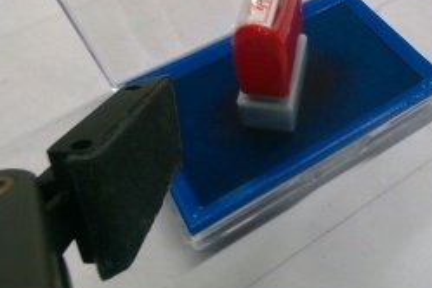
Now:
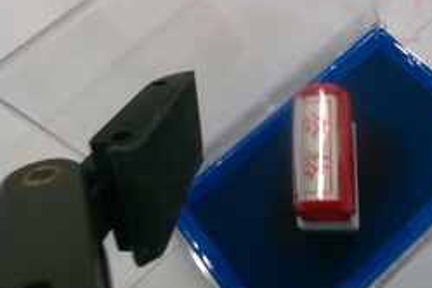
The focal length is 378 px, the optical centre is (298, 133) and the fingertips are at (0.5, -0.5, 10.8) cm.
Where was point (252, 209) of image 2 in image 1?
[199, 100]
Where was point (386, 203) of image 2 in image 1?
[323, 113]
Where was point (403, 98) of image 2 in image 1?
[356, 39]
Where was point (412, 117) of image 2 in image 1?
[361, 53]
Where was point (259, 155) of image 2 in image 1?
[216, 62]
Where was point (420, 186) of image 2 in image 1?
[358, 104]
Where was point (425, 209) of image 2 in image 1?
[360, 119]
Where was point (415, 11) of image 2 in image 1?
out of view
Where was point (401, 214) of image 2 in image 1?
[336, 122]
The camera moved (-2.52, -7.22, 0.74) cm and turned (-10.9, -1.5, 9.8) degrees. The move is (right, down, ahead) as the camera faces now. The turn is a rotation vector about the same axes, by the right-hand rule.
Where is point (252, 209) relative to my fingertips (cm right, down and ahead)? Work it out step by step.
Same point in image 1: (199, 100)
Lens distortion: small
Without the rotation = (199, 100) rotated by (10.9, 1.5, -9.8) degrees = (196, 44)
Shift in y = 44 - 209 = -165 px
Pixels from centre = 44 - 133 = -89 px
Depth = (focal length · move down - pixels from centre · move ahead) / shift = (378 · (-7.22) - (-89) · 0.74) / (-165) = (-2729.16 - (-65.86)) / (-165) = -2663.3 / (-165) = 16.1 cm
Right of the camera = (x - centre x) · depth / focal length = (252 - 298) · 16.1 / 378 = -2.0 cm
Down from the camera = (y - centre y) · depth / focal length = (209 - 133) · 16.1 / 378 = 3.2 cm
From the fingertips = (right, down, depth) - fingertips = (-2.0, 3.2, 16.1) - (0.5, -0.5, 10.8) = (-2.5, 3.7, 5.3) cm
Between the fingers? no
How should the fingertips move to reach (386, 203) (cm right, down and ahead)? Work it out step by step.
Same point in image 1: (323, 113)
Lens distortion: small
Without the rotation = (323, 113) rotated by (10.9, 1.5, -9.8) degrees = (324, 34)
Shift in y = 34 - 203 = -169 px
Pixels from centre = 34 - 133 = -99 px
Depth = (focal length · move down - pixels from centre · move ahead) / shift = (378 · (-7.22) - (-99) · 0.74) / (-169) = (-2729.16 - (-73.26)) / (-169) = -2655.9 / (-169) = 15.7 cm
Right of the camera = (x - centre x) · depth / focal length = (386 - 298) · 15.7 / 378 = 3.7 cm
Down from the camera = (y - centre y) · depth / focal length = (203 - 133) · 15.7 / 378 = 2.9 cm
From the fingertips = (right, down, depth) - fingertips = (3.7, 2.9, 15.7) - (0.5, -0.5, 10.8) = (3.2, 3.4, 4.9) cm
Between the fingers? no
